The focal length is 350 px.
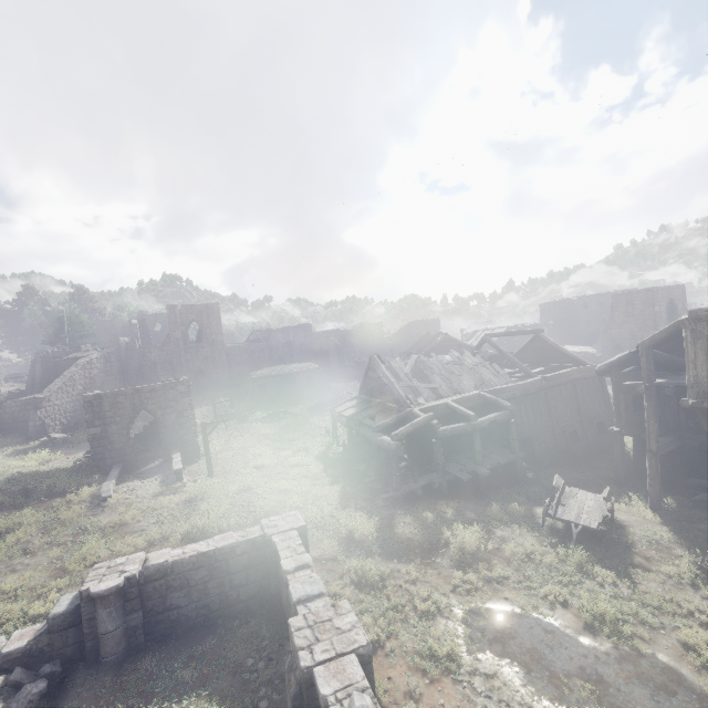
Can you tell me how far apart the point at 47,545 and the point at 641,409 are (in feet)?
93.3

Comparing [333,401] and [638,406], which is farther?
[333,401]

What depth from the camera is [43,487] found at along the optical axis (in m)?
18.1

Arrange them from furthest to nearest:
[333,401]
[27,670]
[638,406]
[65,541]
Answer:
1. [333,401]
2. [638,406]
3. [65,541]
4. [27,670]

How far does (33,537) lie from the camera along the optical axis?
14773mm

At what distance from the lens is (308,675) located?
20.1 ft

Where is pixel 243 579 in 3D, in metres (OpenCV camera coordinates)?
(-3.35, 6.84, 10.76)

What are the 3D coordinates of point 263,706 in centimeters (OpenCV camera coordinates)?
(-202, 789, 793)

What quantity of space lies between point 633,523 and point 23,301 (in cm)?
9895

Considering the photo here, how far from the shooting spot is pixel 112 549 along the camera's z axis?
13.6 metres

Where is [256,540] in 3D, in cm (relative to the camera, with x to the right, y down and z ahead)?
(-302, 574, 1091)

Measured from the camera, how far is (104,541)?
14125mm

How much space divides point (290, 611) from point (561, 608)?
7.95 metres

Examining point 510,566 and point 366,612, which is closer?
point 366,612

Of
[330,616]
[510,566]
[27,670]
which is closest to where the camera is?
[330,616]

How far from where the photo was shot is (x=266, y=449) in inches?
1018

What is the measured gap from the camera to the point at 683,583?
11297mm

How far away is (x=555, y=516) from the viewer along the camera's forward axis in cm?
1385

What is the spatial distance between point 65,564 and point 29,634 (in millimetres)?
4292

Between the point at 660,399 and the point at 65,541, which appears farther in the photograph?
the point at 660,399

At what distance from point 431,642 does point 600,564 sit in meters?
7.18

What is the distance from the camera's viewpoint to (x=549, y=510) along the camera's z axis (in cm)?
1548

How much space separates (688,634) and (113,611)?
49.0 ft
